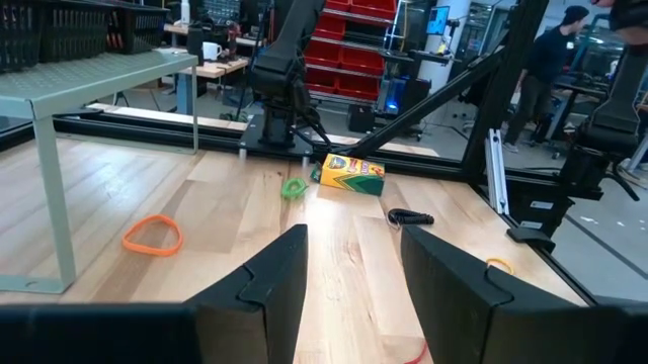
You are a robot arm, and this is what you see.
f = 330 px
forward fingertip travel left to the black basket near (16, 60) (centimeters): 16.3
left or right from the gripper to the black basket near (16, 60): left
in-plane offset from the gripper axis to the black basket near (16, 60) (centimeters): left 24.3, then up 6.0
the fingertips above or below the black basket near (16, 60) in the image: below
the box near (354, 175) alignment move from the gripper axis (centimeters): right 3.1, then down 10.1
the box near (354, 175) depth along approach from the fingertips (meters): 0.378
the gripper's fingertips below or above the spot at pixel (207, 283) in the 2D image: above
